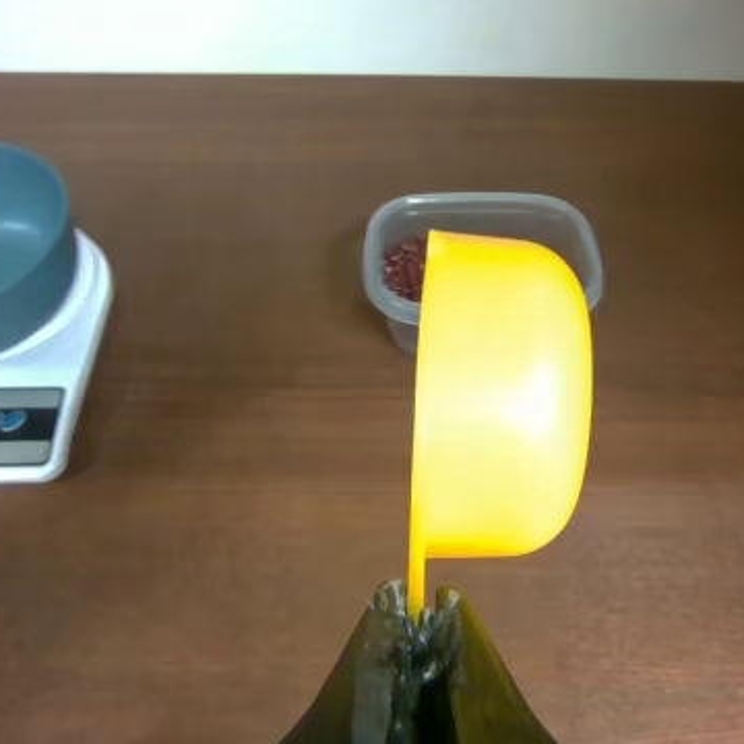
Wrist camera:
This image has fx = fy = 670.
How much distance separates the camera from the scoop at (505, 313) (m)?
0.108 meters.
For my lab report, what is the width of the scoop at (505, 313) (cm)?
2.7 centimeters.
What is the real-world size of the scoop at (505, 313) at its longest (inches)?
2.1 inches.
